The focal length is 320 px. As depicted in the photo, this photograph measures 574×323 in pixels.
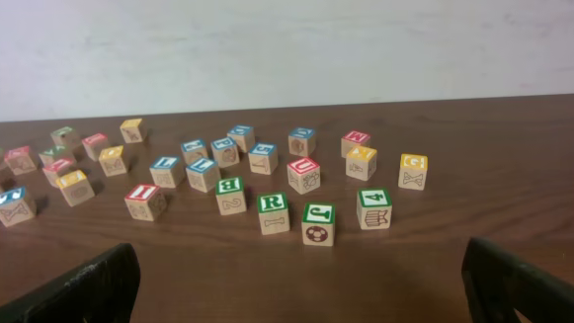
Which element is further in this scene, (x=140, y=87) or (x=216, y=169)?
(x=140, y=87)

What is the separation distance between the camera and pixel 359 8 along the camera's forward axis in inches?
20.52

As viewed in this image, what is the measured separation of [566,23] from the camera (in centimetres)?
51.1

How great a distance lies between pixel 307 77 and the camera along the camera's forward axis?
59.2 cm

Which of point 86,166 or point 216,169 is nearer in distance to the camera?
point 216,169

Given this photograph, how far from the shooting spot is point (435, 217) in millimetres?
340

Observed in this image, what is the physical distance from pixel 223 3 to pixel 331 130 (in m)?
0.28

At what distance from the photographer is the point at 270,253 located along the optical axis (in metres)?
0.32

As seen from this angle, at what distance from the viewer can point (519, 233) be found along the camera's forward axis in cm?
31.2

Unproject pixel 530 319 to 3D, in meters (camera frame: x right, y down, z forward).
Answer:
(0.053, 0.034, 0.069)

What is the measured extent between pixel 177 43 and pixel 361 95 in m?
0.35

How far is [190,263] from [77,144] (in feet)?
1.22

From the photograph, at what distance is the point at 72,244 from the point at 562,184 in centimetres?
56.2

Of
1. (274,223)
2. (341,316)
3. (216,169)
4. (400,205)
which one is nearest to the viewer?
(341,316)

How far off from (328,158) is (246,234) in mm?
173

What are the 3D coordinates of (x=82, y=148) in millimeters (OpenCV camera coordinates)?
(-344, -22, 544)

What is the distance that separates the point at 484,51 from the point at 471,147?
0.21m

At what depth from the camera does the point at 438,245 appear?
1.010ft

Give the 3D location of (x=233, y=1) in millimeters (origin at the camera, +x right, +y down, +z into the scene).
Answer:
(-89, -267, 529)

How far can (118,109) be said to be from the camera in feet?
2.14

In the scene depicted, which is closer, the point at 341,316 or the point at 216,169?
the point at 341,316

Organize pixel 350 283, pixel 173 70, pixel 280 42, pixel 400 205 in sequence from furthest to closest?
1. pixel 173 70
2. pixel 280 42
3. pixel 400 205
4. pixel 350 283

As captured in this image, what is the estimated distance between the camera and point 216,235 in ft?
1.13
